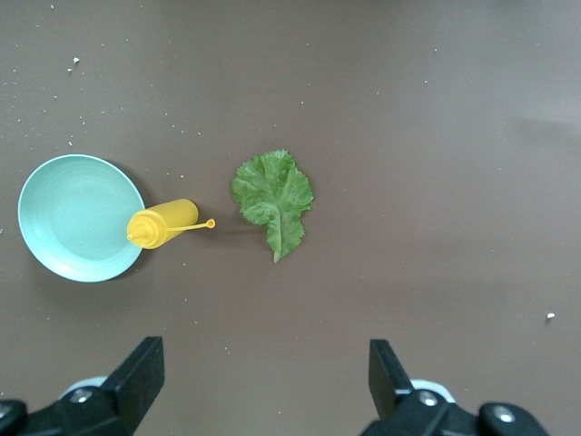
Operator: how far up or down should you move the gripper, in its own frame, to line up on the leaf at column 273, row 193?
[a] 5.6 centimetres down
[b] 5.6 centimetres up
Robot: b
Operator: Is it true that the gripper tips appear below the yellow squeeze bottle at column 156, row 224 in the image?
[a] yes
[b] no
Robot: a
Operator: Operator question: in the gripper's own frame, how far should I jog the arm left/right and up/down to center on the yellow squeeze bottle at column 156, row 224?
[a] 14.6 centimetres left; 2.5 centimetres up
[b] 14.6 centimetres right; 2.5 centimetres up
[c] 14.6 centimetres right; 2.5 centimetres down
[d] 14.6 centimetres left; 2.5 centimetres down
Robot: a
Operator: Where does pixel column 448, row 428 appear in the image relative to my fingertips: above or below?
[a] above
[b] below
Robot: b
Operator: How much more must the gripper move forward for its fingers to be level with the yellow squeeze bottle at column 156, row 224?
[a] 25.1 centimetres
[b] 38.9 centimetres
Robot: a
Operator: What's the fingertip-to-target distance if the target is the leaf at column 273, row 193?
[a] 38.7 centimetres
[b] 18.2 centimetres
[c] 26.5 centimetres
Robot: a
